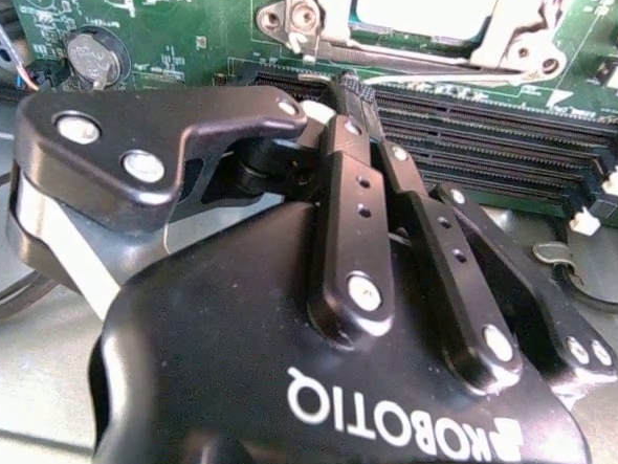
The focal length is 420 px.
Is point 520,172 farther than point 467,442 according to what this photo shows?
Yes

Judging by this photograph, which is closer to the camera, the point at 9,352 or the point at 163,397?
the point at 163,397

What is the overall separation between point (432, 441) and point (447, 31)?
4.67 inches

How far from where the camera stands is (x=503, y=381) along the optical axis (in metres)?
0.064

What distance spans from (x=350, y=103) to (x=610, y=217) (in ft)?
0.439

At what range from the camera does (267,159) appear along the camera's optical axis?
105 millimetres

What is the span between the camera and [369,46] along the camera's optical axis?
5.42 inches

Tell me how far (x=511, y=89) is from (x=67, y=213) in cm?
14.3

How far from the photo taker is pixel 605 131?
0.484 ft

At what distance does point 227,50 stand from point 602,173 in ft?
0.467

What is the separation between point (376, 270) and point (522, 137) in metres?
0.117

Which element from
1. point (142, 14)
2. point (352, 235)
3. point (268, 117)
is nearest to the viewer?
point (352, 235)

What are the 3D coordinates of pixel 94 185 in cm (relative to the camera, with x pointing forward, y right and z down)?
(6.3, -3.3, -0.7)

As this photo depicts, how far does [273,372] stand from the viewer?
0.053 m

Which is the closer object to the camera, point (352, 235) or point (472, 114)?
point (352, 235)

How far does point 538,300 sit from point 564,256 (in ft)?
0.330

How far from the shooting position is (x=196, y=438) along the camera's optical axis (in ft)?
0.147

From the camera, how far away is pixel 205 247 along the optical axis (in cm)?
6.7

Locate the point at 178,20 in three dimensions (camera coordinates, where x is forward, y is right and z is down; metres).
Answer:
(0.145, -0.046, -0.074)

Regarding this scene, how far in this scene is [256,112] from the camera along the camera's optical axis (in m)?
0.096

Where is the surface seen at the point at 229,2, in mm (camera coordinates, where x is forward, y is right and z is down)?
(139, -26, -77)

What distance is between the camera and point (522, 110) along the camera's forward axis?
15.0 centimetres

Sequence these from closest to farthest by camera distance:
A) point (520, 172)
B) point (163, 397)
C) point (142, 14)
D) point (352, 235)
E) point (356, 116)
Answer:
point (163, 397) → point (352, 235) → point (356, 116) → point (142, 14) → point (520, 172)
